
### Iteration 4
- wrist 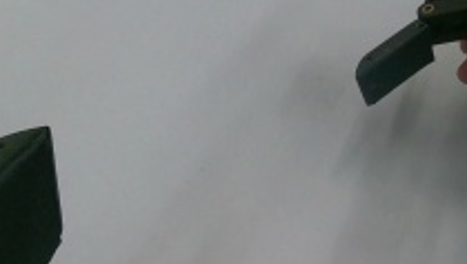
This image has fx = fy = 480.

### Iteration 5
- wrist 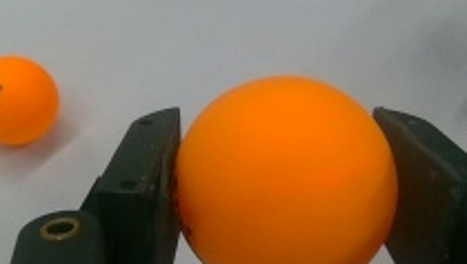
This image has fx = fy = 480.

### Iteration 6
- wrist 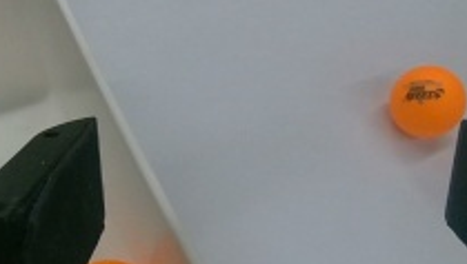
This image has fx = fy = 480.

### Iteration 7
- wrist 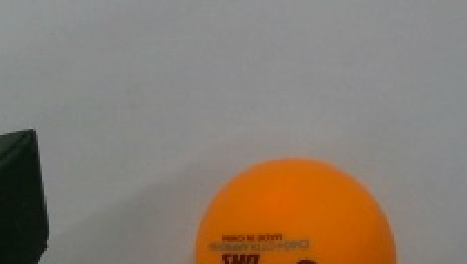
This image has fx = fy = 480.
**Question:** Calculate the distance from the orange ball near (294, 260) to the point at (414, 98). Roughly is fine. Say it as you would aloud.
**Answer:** Nine centimetres

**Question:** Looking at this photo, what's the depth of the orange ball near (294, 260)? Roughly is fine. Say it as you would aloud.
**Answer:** Eight centimetres

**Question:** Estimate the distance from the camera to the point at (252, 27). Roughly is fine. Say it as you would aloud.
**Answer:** Sixteen centimetres

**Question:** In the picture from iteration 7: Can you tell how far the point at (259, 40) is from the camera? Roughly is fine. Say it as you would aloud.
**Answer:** Fifteen centimetres

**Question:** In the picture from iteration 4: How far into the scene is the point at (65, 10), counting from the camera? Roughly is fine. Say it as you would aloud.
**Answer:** Twenty-seven centimetres

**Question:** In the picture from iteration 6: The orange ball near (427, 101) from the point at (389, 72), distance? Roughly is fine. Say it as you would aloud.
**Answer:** Six centimetres

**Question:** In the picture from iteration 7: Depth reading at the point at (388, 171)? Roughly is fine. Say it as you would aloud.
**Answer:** Thirteen centimetres

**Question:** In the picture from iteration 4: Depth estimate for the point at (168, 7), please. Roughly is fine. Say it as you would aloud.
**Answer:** Twenty-nine centimetres

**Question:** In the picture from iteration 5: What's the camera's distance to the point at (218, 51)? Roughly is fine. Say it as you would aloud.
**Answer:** Twenty-eight centimetres

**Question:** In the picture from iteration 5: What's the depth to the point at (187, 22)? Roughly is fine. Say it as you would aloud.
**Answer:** Twenty-nine centimetres

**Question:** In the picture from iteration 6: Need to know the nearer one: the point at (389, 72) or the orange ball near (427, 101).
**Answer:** The orange ball near (427, 101)

